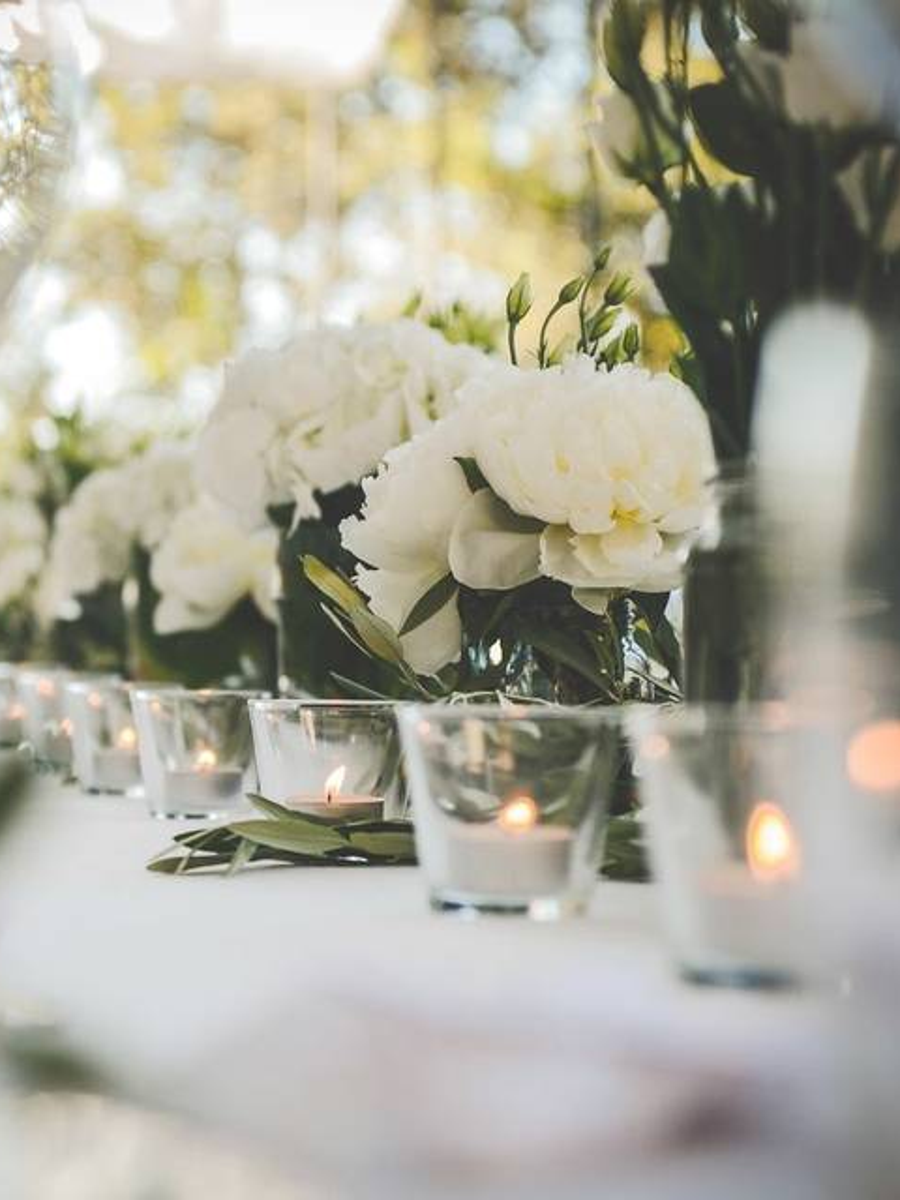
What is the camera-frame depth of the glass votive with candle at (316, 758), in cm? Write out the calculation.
Edges: (254, 758), (399, 758)
Physical size across the view ≈ 7.3 cm
Size in pixels = 399 - 254 = 145 px
Focal length ≈ 1650 px
Depth = focal length · physical size / size in pixels = 1650 · 7.3 / 145 = 83.1 cm
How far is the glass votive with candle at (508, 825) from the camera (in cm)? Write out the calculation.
Edges: (402, 758), (617, 758)
Physical size across the view ≈ 7.5 cm
Size in pixels = 617 - 402 = 215 px
Depth = focal length · physical size / size in pixels = 1650 · 7.5 / 215 = 57.6 cm
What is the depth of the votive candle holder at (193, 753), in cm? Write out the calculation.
Edges: (192, 689), (192, 820)
Physical size across the view ≈ 7.8 cm
Size in pixels = 820 - 689 = 131 px
Depth = focal length · physical size / size in pixels = 1650 · 7.8 / 131 = 98.2 cm
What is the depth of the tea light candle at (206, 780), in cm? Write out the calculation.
Edges: (164, 782), (245, 782)
Physical size across the view ≈ 4.8 cm
Size in pixels = 245 - 164 = 81 px
Depth = focal length · physical size / size in pixels = 1650 · 4.8 / 81 = 97.8 cm
